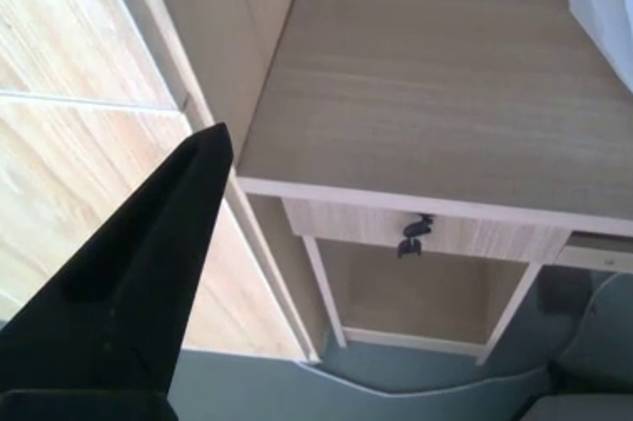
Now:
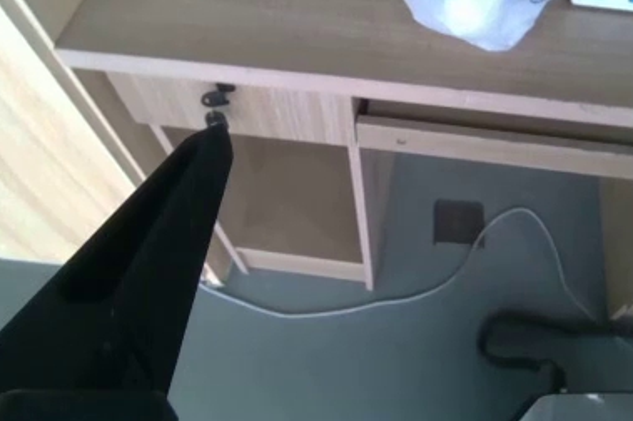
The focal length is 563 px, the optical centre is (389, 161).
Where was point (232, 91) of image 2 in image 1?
[433, 219]
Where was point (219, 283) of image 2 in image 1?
[317, 359]
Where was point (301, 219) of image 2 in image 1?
[409, 293]
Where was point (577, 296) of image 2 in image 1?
out of view
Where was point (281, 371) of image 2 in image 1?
out of view
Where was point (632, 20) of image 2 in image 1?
out of view
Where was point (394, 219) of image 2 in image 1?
hidden
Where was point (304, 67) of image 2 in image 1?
[539, 202]
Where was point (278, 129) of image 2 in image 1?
[465, 248]
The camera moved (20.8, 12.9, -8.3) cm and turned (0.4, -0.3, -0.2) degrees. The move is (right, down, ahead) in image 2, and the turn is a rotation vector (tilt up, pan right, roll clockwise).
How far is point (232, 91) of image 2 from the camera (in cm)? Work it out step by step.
Same point in image 1: (433, 219)
Lens distortion: small
Without the rotation = (433, 219) rotated by (-0.4, 0.3, 0.2) degrees = (436, 223)
Shift in x = 436 - 232 = 204 px
Pixels from centre = 436 - 389 = 47 px
Depth = (focal length × move right - pixels from centre × move ahead) / shift = (563 × 20.8 - 47 × (-8.3)) / 204 = (11710.4 - (-390.1)) / 204 = 12100.5 / 204 = 59.3 cm
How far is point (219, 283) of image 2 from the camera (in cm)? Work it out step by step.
Same point in image 1: (317, 359)
Lens distortion: small
Without the rotation = (317, 359) rotated by (-0.4, 0.3, 0.2) degrees = (319, 363)
Shift in x = 319 - 219 = 100 px
Pixels from centre = 319 - 389 = -70 px
Depth = (focal length × move right - pixels from centre × move ahead) / shift = (563 × 20.8 - (-70) × (-8.3)) / 100 = (11710.4 - 581) / 100 = 11129.4 / 100 = 111.3 cm
